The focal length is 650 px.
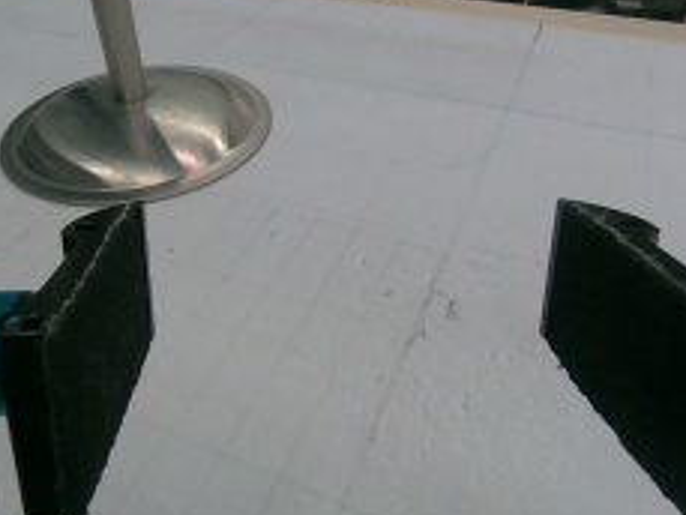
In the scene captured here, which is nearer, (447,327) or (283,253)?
(447,327)

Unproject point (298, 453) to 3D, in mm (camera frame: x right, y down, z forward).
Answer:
(-14, 60, 203)

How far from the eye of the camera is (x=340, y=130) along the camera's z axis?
350mm

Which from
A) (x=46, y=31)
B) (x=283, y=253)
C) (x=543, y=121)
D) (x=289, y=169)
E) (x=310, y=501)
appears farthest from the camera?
(x=46, y=31)

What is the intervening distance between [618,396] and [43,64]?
430mm

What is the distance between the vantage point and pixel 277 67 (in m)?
0.41

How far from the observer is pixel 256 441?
0.21m

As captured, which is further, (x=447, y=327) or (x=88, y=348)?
(x=447, y=327)

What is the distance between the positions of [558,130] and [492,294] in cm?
13.5

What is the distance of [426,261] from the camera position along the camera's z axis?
270 millimetres

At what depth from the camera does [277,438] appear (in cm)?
20.7

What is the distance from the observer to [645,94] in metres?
0.38

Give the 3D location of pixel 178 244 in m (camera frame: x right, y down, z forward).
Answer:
(-0.072, -0.006, 0.277)

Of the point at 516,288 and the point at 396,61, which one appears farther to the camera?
the point at 396,61

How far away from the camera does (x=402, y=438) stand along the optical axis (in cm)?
20.9

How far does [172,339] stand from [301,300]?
51 millimetres

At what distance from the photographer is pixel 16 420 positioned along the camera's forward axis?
2.61 inches

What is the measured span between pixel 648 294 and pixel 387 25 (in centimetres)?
41.5

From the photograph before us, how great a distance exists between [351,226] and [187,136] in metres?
0.10

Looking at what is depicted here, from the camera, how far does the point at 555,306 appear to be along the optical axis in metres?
0.10

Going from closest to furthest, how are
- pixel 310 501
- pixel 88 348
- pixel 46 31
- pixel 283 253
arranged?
pixel 88 348 → pixel 310 501 → pixel 283 253 → pixel 46 31

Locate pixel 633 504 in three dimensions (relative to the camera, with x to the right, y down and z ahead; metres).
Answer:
(0.081, 0.069, 0.195)

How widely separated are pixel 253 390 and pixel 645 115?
0.27 meters
